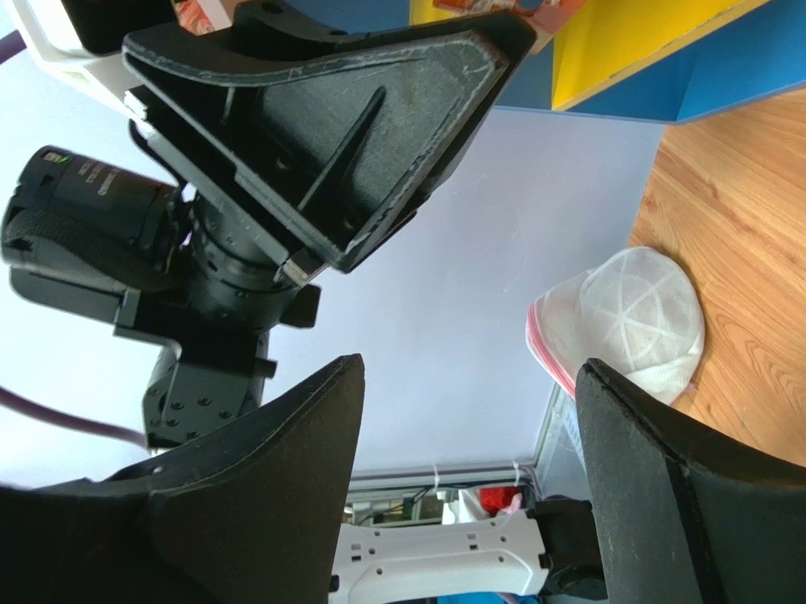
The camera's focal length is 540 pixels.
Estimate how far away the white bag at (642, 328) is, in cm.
51.7
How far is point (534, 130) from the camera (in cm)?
59.8
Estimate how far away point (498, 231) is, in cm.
66.8
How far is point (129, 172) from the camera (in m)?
0.24
